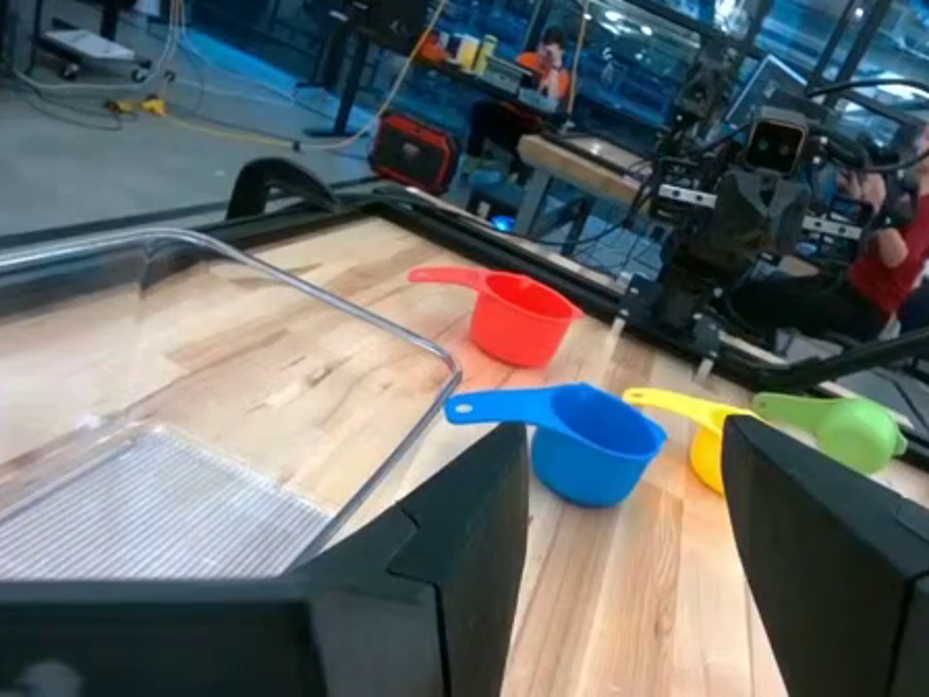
**To wedge a folded napkin into the gap between the yellow measuring cup at <706, 413> and the red cup at <525, 314>, which side of the red cup at <525, 314> should it go against, from the camera's view: right or left?**
right

**To keep a tool well away from the red cup at <525, 314>, on which side of the yellow measuring cup at <706, 413> should it wait, left or right in the image?**
right

